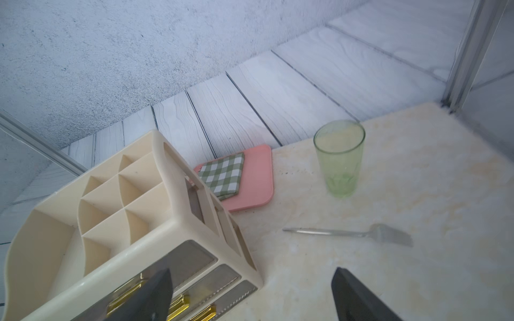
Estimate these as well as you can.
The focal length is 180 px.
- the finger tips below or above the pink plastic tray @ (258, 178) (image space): below
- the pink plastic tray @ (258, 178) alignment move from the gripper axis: 1.1 cm to the right / 15.6 cm down
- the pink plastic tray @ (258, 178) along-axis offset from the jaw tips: 37.1 cm
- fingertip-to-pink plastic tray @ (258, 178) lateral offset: 1.1 cm to the right
